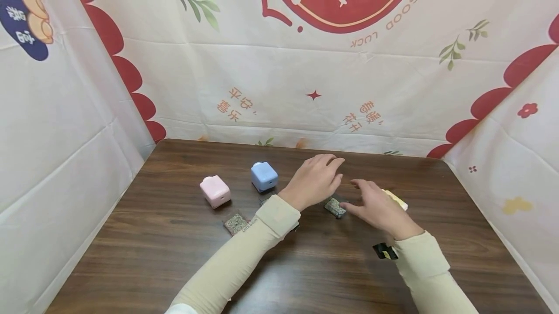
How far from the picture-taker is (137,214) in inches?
20.91

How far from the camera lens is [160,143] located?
72.1cm

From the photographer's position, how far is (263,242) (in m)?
0.352

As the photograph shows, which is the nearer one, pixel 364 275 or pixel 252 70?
pixel 364 275

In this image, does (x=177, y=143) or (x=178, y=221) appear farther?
(x=177, y=143)

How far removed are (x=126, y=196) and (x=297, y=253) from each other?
1.589 feet

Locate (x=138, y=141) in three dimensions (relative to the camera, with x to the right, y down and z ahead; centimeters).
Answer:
(-40.5, -5.4, 63.7)

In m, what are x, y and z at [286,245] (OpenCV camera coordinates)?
(0.036, 0.233, 0.491)

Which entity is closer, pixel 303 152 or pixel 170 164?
pixel 170 164

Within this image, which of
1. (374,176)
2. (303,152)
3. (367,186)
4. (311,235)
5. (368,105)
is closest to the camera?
(367,186)

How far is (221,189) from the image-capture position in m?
0.510

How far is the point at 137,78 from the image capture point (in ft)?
1.801

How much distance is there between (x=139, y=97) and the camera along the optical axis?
59.7cm

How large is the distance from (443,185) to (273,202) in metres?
0.603

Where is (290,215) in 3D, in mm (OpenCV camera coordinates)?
(33, 113, 363)

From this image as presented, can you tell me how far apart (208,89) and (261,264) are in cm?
50.6

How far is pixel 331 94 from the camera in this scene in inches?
22.41

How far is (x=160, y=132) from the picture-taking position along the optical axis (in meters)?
0.704

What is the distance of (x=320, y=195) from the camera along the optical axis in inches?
15.49

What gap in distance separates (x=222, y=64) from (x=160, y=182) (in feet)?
1.315

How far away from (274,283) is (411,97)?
2.039 feet

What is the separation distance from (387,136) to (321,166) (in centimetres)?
38.5

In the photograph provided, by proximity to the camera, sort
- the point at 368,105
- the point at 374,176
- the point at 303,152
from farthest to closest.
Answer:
the point at 303,152
the point at 374,176
the point at 368,105
